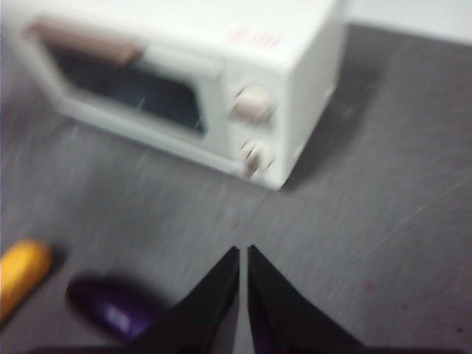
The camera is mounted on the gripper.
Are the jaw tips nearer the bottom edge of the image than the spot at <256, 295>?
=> No
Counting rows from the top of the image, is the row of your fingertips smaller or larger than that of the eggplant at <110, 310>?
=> Smaller
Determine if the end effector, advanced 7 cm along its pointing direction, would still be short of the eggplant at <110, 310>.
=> Yes
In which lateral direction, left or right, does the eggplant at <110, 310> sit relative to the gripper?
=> Left
